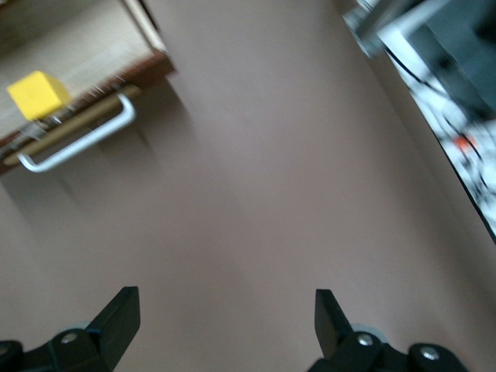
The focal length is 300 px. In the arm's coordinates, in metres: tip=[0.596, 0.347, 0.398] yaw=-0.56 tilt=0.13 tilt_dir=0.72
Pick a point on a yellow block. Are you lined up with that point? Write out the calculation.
Yellow block: at (39, 94)
Spot straight below the gripper: (234, 220)
Error right in the image ≈ -0.252 m
Error up in the image ≈ 0.185 m
Image right, in the arm's axes = (cos(yaw), sin(yaw)) = (cos(-0.56), sin(-0.56)) = (0.847, -0.531)
Image up, in the arm's axes = (-sin(yaw), cos(yaw)) = (0.531, 0.847)
Move = error right × image right + error up × image up = -0.252 × (0.847, -0.531) + 0.185 × (0.531, 0.847) = (-0.115, 0.291) m
Target = tip + move = (0.596, 0.347) + (-0.115, 0.291) = (0.481, 0.638) m
Distance to move = √((-0.115)² + 0.291²) = 0.313 m
Lined up (within 0.02 m)? 0.313 ≥ 0.02, so no
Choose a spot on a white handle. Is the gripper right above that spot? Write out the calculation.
White handle: at (126, 116)
Spot straight below the gripper: (234, 220)
Error right in the image ≈ -0.143 m
Error up in the image ≈ 0.159 m
Image right, in the arm's axes = (cos(yaw), sin(yaw)) = (cos(-0.56), sin(-0.56)) = (0.847, -0.531)
Image up, in the arm's axes = (-sin(yaw), cos(yaw)) = (0.531, 0.847)
Move = error right × image right + error up × image up = -0.143 × (0.847, -0.531) + 0.159 × (0.531, 0.847) = (-0.037, 0.211) m
Target = tip + move = (0.596, 0.347) + (-0.037, 0.211) = (0.559, 0.558) m
Distance to move = √((-0.037)² + 0.211²) = 0.214 m
Lined up (within 0.02 m)? 0.214 ≥ 0.02, so no
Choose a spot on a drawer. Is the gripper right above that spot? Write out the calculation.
Drawer: at (102, 46)
Spot straight below the gripper: (234, 220)
Error right in the image ≈ -0.191 m
Error up in the image ≈ 0.271 m
Image right, in the arm's axes = (cos(yaw), sin(yaw)) = (cos(-0.56), sin(-0.56)) = (0.847, -0.531)
Image up, in the arm's axes = (-sin(yaw), cos(yaw)) = (0.531, 0.847)
Move = error right × image right + error up × image up = -0.191 × (0.847, -0.531) + 0.271 × (0.531, 0.847) = (-0.018, 0.331) m
Target = tip + move = (0.596, 0.347) + (-0.018, 0.331) = (0.578, 0.678) m
Distance to move = √((-0.018)² + 0.331²) = 0.331 m
Lined up (within 0.02 m)? 0.331 ≥ 0.02, so no
